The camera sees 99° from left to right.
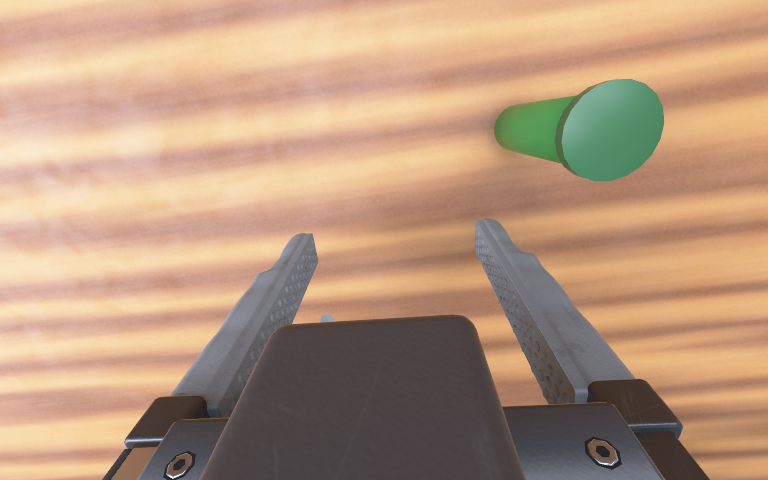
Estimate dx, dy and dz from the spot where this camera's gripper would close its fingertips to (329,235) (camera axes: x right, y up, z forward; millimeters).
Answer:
(-41, 4, 49)

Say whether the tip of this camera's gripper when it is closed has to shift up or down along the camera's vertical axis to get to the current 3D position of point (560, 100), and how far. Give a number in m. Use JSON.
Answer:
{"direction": "up", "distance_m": 0.055}

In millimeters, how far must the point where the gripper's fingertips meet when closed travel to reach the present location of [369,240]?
52

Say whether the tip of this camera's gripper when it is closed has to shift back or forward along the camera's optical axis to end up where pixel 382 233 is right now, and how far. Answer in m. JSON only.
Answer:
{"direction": "forward", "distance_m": 0.048}

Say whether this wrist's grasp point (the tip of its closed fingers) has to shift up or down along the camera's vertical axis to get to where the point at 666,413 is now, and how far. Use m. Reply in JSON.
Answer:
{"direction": "down", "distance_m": 0.033}

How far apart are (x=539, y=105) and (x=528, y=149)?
0.73 inches

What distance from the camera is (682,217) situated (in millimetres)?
207

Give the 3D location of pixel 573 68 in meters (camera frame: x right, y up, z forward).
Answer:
(0.104, 0.094, 0.181)

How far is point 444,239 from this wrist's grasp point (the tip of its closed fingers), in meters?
0.059

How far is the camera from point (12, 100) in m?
0.196

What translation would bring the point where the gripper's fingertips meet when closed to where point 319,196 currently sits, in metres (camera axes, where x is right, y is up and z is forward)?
(-0.046, 0.028, 0.041)

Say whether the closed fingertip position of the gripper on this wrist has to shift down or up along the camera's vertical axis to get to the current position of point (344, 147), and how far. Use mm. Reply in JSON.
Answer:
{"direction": "up", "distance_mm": 56}

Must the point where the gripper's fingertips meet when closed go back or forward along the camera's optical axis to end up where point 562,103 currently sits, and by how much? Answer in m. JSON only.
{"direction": "back", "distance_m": 0.045}

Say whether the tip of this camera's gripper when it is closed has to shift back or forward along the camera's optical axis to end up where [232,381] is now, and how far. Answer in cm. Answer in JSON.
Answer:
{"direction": "back", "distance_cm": 8.4}

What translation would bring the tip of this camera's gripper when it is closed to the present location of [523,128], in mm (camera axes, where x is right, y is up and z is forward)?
(58, 51, -20)

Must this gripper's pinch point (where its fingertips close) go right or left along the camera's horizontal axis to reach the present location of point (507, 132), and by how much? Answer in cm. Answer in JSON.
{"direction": "right", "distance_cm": 5.8}

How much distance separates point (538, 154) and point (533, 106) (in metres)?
0.024

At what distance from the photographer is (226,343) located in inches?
3.79

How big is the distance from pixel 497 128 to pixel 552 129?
0.069 metres

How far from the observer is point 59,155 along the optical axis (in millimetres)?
206
